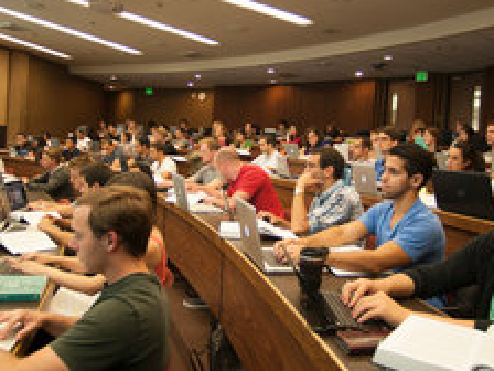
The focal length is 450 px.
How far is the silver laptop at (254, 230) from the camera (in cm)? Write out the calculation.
Endpoints: (238, 199), (285, 273)
Real size: about 37.4 cm
Size in the image = sqrt((285 - 238)^2 + (273 - 199)^2) = 88 px
Depth = focal length * real size / size in the image = 450 * 37.4 / 88 = 191.2 cm
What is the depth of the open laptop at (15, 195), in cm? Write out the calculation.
Endpoints: (13, 180), (18, 209)
Real size: about 22.0 cm
Size in the image = sqrt((18 - 13)^2 + (209 - 180)^2) = 29 px
Depth = focal length * real size / size in the image = 450 * 22.0 / 29 = 341.4 cm
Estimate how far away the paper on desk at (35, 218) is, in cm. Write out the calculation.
Endpoints: (11, 216), (60, 217)
Real size: about 33.2 cm
Size in the image = sqrt((60 - 11)^2 + (217 - 216)^2) = 49 px
Depth = focal length * real size / size in the image = 450 * 33.2 / 49 = 304.9 cm
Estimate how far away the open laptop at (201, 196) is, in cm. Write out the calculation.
Endpoints: (171, 177), (220, 208)
Real size: about 44.1 cm
Size in the image = sqrt((220 - 171)^2 + (208 - 177)^2) = 58 px
Depth = focal length * real size / size in the image = 450 * 44.1 / 58 = 342.2 cm
